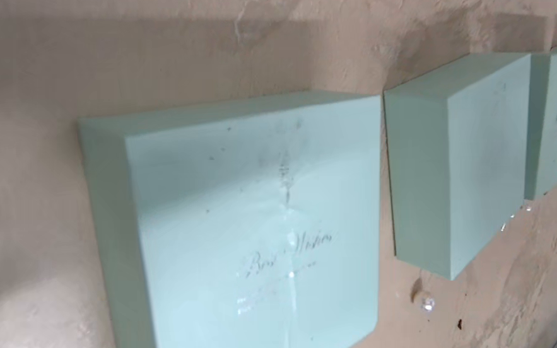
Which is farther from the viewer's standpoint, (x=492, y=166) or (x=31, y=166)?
(x=492, y=166)

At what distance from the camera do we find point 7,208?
114mm

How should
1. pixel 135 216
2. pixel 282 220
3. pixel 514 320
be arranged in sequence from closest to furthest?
pixel 135 216 → pixel 282 220 → pixel 514 320

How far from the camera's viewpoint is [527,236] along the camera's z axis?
369 mm

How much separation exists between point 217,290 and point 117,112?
0.056 meters

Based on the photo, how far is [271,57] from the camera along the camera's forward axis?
0.515 feet

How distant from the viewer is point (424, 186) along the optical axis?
0.205 metres

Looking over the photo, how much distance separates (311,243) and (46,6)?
97mm

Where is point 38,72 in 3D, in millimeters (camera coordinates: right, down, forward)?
(-59, -24, 113)

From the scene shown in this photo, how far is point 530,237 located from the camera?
0.376m

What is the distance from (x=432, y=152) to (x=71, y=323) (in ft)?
0.513

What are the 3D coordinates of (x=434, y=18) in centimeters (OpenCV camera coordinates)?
(8.4, -7.8, 22.0)

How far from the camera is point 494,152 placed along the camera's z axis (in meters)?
0.216

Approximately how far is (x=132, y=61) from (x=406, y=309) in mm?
204

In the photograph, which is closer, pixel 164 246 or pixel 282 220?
pixel 164 246

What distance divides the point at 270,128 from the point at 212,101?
0.105 feet

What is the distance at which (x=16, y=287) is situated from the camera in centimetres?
11.8

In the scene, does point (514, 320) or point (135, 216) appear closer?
point (135, 216)

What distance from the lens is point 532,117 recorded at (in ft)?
0.848

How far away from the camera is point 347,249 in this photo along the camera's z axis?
0.507 ft

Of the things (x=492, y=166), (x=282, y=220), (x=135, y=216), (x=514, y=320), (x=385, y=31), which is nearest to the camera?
(x=135, y=216)

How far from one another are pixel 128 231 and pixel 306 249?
0.190 ft

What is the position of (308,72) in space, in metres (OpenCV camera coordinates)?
(0.012, -0.038, 0.169)
